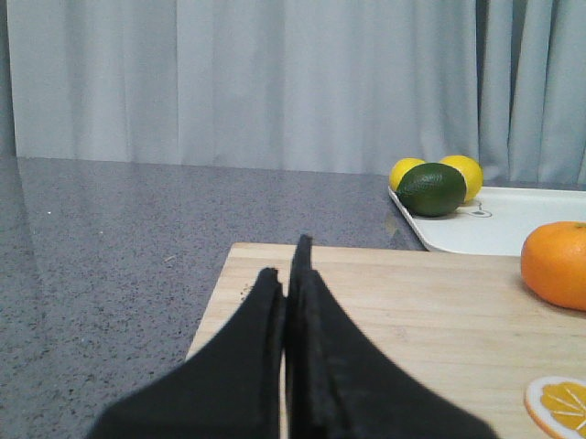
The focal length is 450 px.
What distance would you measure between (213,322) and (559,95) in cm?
72.6

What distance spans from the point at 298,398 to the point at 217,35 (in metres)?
0.713

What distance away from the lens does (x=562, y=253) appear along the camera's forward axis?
31.5 centimetres

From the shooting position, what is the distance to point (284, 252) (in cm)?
39.9

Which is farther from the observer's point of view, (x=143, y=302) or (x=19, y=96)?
(x=19, y=96)

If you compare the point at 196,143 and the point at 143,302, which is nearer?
the point at 143,302

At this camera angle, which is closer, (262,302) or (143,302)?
(262,302)

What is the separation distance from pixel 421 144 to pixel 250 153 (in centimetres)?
29.8

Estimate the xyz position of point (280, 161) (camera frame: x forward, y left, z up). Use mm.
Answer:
(788, 23, 67)

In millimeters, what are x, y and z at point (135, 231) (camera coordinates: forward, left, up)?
(479, 169, -35)

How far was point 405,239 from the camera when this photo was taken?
0.492 meters

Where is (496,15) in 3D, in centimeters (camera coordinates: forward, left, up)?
(70.9, -31.8, 28.9)

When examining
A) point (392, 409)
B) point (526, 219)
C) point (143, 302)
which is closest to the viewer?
point (392, 409)

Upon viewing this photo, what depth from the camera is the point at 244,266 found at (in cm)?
36.9

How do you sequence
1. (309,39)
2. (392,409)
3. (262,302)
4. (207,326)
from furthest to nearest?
1. (309,39)
2. (207,326)
3. (262,302)
4. (392,409)

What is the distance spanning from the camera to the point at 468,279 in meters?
0.366

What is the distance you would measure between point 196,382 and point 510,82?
0.810 meters

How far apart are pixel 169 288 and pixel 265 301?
0.282m

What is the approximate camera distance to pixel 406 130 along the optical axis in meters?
0.772

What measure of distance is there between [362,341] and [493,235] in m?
0.476

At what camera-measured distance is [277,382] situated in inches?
3.39

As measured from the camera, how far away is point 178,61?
734mm

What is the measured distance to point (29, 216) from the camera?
51.2cm
